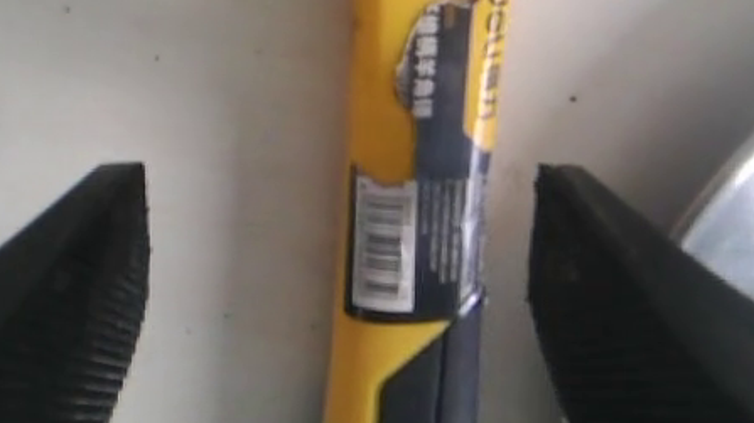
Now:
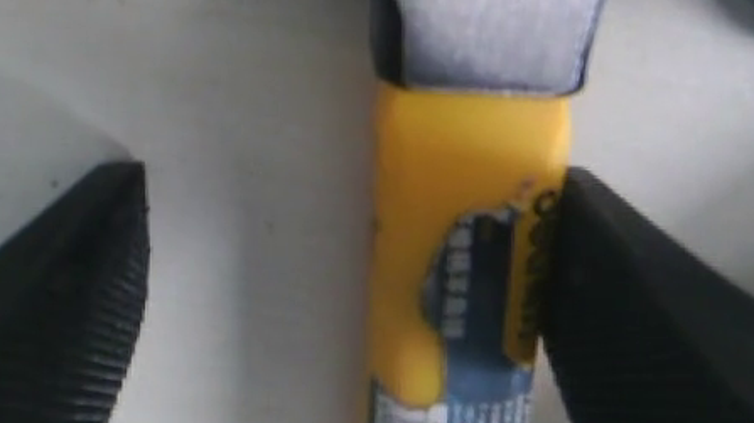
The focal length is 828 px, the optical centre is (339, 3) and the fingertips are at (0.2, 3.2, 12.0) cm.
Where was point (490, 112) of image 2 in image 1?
out of view
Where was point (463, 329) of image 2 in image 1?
[430, 109]
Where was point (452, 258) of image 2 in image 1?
[421, 43]
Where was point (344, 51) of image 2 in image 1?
out of view
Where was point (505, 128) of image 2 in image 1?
out of view
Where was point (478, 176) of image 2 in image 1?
out of view
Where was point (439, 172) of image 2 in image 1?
out of view
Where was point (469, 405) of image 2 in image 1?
[436, 180]
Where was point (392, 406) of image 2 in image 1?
[370, 186]
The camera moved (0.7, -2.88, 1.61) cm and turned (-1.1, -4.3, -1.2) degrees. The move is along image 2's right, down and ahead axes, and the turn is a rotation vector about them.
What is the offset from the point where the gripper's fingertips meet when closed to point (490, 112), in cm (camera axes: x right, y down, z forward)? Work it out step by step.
Same point in image 1: out of view, so can't triangulate
Depth ≈ 10.1 cm
Right of the camera = (x - centre x) × depth / focal length = (490 - 339) × 10.1 / 828 = 1.8 cm
Down from the camera = (y - centre y) × depth / focal length = (112 - 3) × 10.1 / 828 = 1.3 cm
From the fingertips = (right, down, depth) - fingertips = (1.8, 1.3, 10.1) - (0.2, 3.2, 12.0) = (1.6, -1.9, -1.9) cm
Between the fingers? no
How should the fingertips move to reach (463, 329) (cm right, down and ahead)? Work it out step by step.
Same point in image 1: (430, 109)
Lens distortion: small
Corrected for the turn = (430, 109) rotated by (1.1, 4.3, 1.2) degrees = (491, 97)
Disparity in y = 97 - 329 = -232 px
Pixels from centre = 97 - 3 = 94 px
Depth = (focal length × move down - pixels from centre × move ahead) / disparity = (828 × (-2.88) - 94 × 1.61) / (-232) = (-2384.64 - 151.34) / (-232) = -2535.98 / (-232) = 10.9 cm
Right of the camera = (x - centre x) × depth / focal length = (463 - 339) × 10.9 / 828 = 1.6 cm
Down from the camera = (y - centre y) × depth / focal length = (329 - 3) × 10.9 / 828 = 4.3 cm
From the fingertips = (right, down, depth) - fingertips = (1.6, 4.3, 10.9) - (0.2, 3.2, 12.0) = (1.4, 1.1, -1.1) cm
Between the fingers? yes
